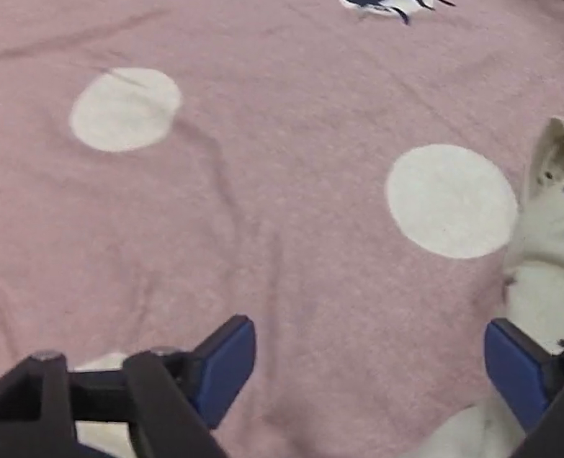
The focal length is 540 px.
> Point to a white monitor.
not in frame
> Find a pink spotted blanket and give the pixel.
(218, 167)
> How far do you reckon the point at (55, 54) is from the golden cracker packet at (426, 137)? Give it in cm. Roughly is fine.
no golden cracker packet in view
